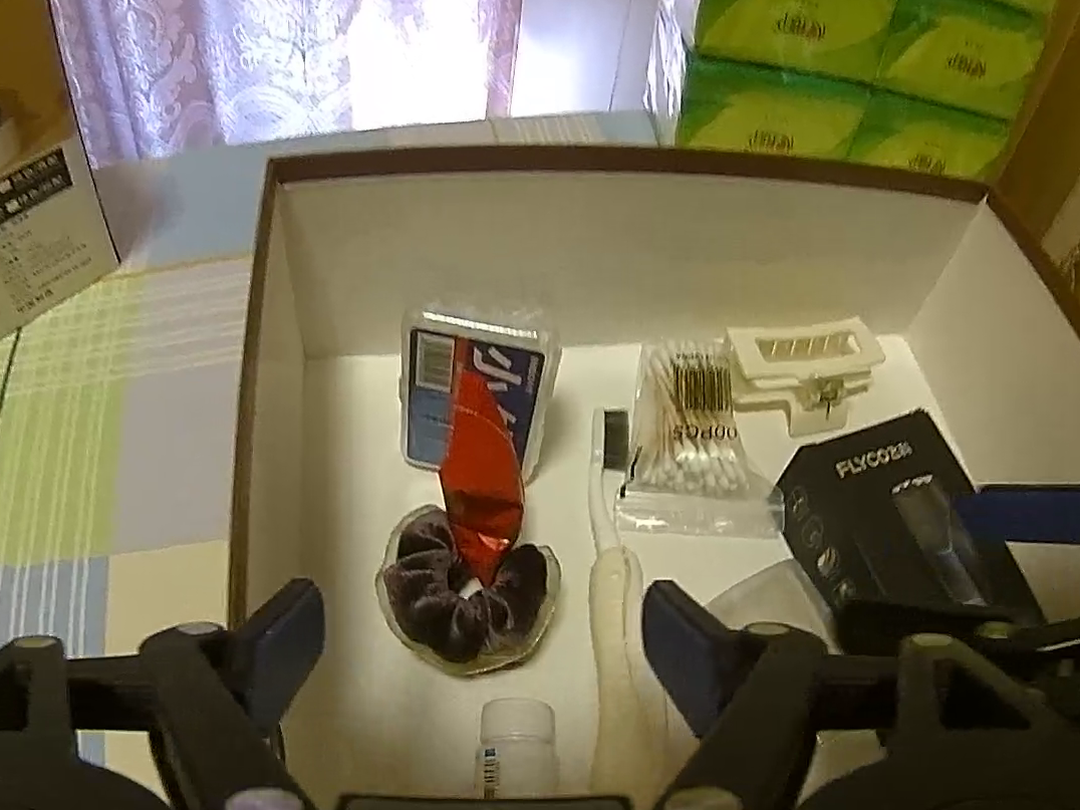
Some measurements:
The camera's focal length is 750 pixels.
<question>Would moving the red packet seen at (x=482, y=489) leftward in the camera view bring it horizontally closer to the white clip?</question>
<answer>no</answer>
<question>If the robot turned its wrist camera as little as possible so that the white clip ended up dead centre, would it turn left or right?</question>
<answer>right</answer>
